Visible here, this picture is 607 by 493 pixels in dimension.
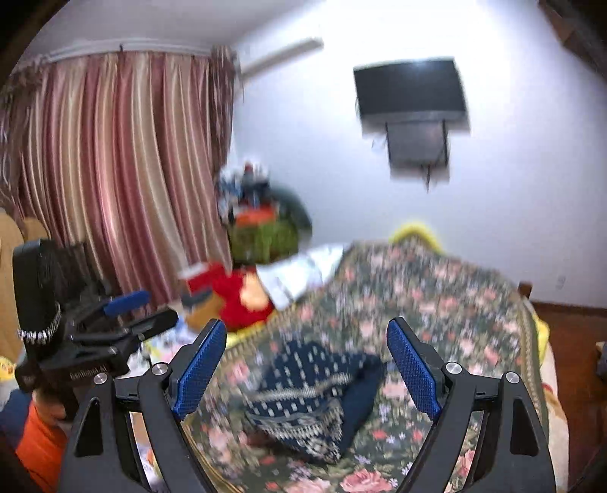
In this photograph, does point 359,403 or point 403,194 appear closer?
point 359,403

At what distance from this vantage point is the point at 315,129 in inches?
65.35

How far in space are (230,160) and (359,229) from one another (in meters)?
1.482

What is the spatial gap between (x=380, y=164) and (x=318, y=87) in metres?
0.814

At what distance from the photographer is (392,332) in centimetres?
11.5

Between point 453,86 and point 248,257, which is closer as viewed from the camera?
point 453,86

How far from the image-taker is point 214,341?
10.3 centimetres

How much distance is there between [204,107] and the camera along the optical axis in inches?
68.87

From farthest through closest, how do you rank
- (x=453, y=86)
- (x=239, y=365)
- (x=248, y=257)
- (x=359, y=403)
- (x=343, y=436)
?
(x=248, y=257)
(x=453, y=86)
(x=239, y=365)
(x=359, y=403)
(x=343, y=436)

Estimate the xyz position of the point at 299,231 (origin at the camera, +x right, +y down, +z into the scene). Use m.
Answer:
(-0.052, -0.227, 2.100)

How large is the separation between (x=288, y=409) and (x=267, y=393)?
0.052 meters

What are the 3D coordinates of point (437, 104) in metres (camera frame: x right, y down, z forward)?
(0.831, -0.952, 1.058)

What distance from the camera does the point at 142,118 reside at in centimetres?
126.9

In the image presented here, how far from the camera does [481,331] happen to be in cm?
43.9

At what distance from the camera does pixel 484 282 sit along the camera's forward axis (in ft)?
2.061

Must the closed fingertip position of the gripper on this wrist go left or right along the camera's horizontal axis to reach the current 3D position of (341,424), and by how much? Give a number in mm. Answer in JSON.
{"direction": "right", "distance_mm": 50}

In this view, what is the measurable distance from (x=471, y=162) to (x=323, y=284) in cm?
125.4

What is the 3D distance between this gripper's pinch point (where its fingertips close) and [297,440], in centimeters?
27.5

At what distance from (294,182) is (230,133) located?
91.5 cm

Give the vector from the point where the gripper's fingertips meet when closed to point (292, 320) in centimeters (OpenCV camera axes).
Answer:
(-3.9, 14.7, 51.7)

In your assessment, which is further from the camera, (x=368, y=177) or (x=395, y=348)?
(x=368, y=177)

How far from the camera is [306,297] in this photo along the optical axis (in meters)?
0.787

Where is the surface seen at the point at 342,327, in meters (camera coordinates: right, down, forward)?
(0.100, 0.197, 0.619)

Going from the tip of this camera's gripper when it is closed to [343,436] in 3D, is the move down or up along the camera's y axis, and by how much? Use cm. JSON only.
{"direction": "down", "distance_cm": 21.9}

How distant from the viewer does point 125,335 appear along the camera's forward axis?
0.124 meters

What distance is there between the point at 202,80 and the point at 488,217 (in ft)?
8.954

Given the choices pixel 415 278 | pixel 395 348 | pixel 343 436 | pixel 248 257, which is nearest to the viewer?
pixel 395 348
